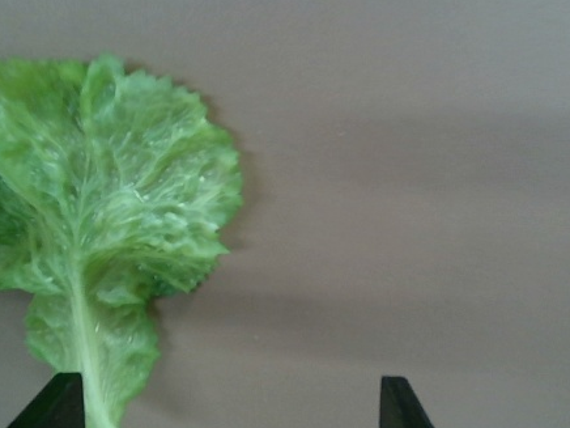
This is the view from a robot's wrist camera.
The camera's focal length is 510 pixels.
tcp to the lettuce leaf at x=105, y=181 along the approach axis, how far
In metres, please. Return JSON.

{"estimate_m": 0.044}

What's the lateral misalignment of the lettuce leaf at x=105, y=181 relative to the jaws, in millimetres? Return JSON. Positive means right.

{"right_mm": -54}

